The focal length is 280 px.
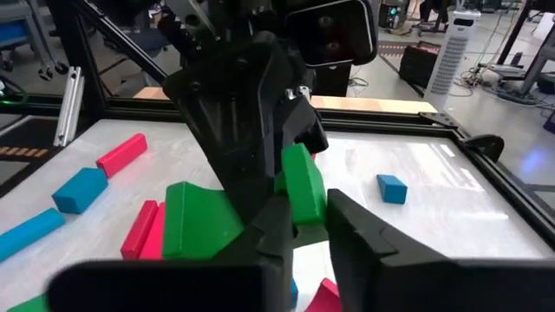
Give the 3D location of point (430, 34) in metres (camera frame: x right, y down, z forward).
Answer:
(2.100, -1.646, 3.822)

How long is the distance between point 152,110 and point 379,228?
0.60m

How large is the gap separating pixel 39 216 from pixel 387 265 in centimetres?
42.1

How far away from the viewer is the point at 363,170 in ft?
1.52

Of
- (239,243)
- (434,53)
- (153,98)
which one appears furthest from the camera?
(434,53)

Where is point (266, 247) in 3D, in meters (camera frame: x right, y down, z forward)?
(-0.002, 0.021, 0.064)

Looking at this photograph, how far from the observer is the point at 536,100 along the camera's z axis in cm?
273.1

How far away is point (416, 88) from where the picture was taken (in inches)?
109.37

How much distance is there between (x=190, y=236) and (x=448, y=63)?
88.18 inches

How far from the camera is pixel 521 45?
325.5cm

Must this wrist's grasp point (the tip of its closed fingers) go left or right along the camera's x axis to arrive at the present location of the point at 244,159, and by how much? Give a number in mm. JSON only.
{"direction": "left", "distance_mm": 25}

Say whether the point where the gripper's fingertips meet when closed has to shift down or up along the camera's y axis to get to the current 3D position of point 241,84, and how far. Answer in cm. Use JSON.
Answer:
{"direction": "up", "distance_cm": 5.2}

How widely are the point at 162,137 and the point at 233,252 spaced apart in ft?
1.68

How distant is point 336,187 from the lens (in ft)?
1.40

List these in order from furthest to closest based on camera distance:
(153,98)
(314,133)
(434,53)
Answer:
(434,53), (153,98), (314,133)

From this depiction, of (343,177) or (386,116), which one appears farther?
(386,116)

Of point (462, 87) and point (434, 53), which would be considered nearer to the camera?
point (434, 53)

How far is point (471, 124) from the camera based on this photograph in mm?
2357

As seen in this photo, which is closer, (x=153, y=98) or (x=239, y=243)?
(x=239, y=243)

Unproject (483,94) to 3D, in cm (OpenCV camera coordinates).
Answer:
(220.0, -64.7, 297.7)

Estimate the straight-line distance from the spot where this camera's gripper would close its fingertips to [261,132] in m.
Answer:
0.04

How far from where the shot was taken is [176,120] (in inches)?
22.64

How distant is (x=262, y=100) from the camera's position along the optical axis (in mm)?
130

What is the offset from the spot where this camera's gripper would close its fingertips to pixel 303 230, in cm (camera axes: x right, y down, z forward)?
(-0.2, 0.7, -1.4)

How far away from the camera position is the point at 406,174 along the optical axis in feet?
1.50

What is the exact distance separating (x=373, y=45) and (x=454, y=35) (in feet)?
6.88
